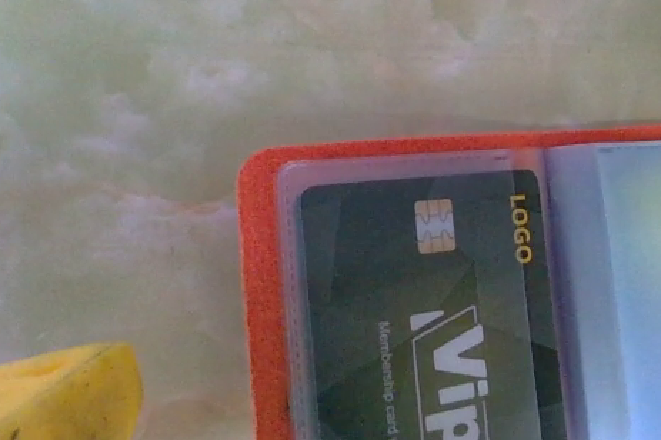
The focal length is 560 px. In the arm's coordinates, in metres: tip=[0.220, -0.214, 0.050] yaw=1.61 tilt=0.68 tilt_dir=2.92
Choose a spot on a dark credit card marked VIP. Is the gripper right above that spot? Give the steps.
Dark credit card marked VIP: pixel (436, 362)
Where the gripper would land: (396, 320)
Error right in the image ≈ 0.009 m
Error up in the image ≈ -0.008 m
Image right, in the arm's axes = (cos(yaw), sin(yaw)) = (cos(1.61), sin(1.61)) = (-0.039, 0.999)
Image up, in the arm's axes = (-sin(yaw), cos(yaw)) = (-0.999, -0.039)
Move = error right × image right + error up × image up = 0.009 × (-0.039, 0.999) + (-0.008) × (-0.999, -0.039) = (0.008, 0.009) m
Goal = tip + move = (0.220, -0.214) + (0.008, 0.009) = (0.228, -0.205) m
Length of the move = √(0.008² + 0.009²) = 0.012 m
Lined up (within 0.02 m)? 0.012 < 0.02, so yes
